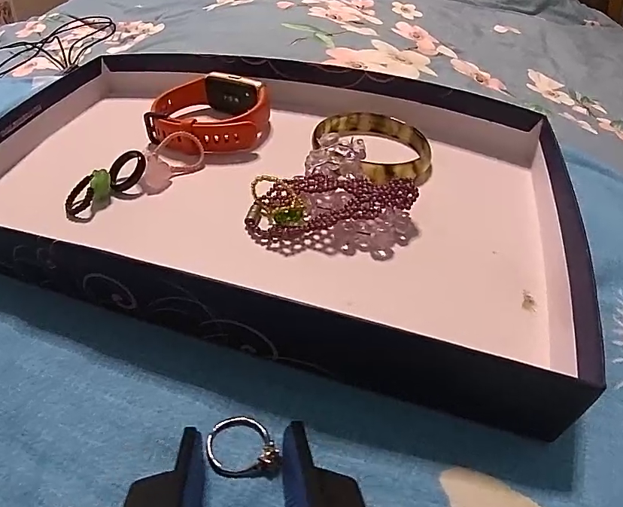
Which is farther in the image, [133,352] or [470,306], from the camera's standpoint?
[470,306]

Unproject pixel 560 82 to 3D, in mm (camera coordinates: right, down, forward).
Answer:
(452, -319, 707)

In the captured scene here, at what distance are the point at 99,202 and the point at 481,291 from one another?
17.4 centimetres

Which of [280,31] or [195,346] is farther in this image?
[280,31]

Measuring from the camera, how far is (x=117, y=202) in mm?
204

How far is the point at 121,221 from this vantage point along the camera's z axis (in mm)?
193

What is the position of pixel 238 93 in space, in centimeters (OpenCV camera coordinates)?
(-3.9, -9.4, 25.7)

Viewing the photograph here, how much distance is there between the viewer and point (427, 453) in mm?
122

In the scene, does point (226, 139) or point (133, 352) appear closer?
point (133, 352)

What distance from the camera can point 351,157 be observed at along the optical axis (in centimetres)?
21.0

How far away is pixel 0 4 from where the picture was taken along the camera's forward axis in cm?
178.9

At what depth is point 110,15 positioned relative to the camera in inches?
36.50

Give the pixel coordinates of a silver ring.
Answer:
(237, 450)

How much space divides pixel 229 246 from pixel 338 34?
18.17 inches

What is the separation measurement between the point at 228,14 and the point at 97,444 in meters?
0.642

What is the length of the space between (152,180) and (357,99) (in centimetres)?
12.9

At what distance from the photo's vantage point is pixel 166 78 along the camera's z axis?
0.953ft

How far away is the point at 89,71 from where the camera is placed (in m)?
0.285
